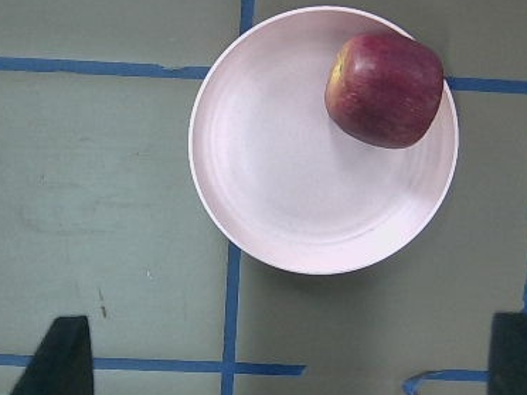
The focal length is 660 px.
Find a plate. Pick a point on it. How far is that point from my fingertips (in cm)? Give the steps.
Where the fingertips would meet: at (288, 332), depth ≈ 15.9 cm
Plate: at (274, 189), depth ≈ 50.9 cm
Ahead = object depth − fingertip depth = 50.9 − 15.9 = 35.0 cm
Right of the fingertips ≈ 1.4 cm
Down from the fingertips ≈ -2.5 cm
Total distance = √(ahead² + right² + down²) = √(35.0² + 1.4² + (-2.5)²) = 35.1 cm
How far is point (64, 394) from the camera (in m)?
0.123
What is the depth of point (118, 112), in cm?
50.2
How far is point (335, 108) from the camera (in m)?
0.450
